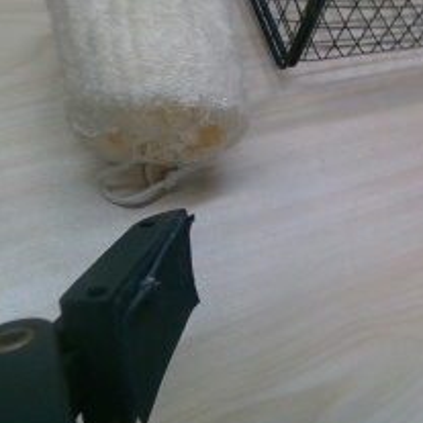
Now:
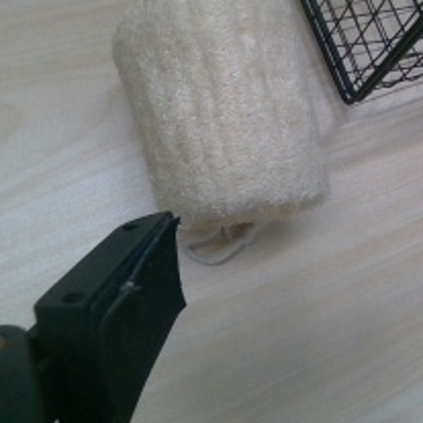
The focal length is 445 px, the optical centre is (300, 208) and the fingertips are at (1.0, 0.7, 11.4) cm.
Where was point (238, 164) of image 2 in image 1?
[147, 58]
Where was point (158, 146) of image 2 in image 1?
[69, 46]
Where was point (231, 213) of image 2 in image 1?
[137, 108]
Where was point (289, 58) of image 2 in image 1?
out of view
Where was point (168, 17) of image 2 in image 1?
out of view
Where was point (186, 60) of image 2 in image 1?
out of view
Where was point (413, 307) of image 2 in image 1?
[345, 271]
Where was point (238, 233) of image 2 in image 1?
[159, 177]
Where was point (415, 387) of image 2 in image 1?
[345, 354]
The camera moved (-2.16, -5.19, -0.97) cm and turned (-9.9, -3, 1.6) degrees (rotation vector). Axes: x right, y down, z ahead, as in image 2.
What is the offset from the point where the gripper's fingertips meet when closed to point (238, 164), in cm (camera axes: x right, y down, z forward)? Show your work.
Same point in image 1: (147, 58)
Lens distortion: small
With the camera's turn undone = (147, 58) rotated by (9.9, 3, -1.6) degrees = (157, -26)
Disparity in y = -26 - 164 = -190 px
Pixels from centre = -26 - 208 = -234 px
Depth = (focal length * move down - pixels from centre * move ahead) / disparity = (445 * (-5.19) - (-234) * (-0.97)) / (-190) = (-2309.55 - 226.98) / (-190) = -2536.53 / (-190) = 13.4 cm
Right of the camera = (x - centre x) * depth / focal length = (238 - 300) * 13.4 / 445 = -1.9 cm
Down from the camera = (y - centre y) * depth / focal length = (164 - 208) * 13.4 / 445 = -1.3 cm
From the fingertips = (right, down, depth) - fingertips = (-1.9, -1.3, 13.4) - (1.0, 0.7, 11.4) = (-2.9, -2.0, 2.0) cm
Between the fingers? no
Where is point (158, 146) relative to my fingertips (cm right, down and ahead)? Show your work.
Same point in image 1: (69, 46)
Lens distortion: small
With the camera's turn undone = (69, 46) rotated by (9.9, 3, -1.6) degrees = (75, -35)
Disparity in y = -35 - 146 = -181 px
Pixels from centre = -35 - 208 = -243 px
Depth = (focal length * move down - pixels from centre * move ahead) / disparity = (445 * (-5.19) - (-243) * (-0.97)) / (-181) = (-2309.55 - 235.71) / (-181) = -2545.26 / (-181) = 14.1 cm
Right of the camera = (x - centre x) * depth / focal length = (158 - 300) * 14.1 / 445 = -4.5 cm
Down from the camera = (y - centre y) * depth / focal length = (146 - 208) * 14.1 / 445 = -2.0 cm
From the fingertips = (right, down, depth) - fingertips = (-4.5, -2.0, 14.1) - (1.0, 0.7, 11.4) = (-5.5, -2.7, 2.7) cm
Between the fingers? no
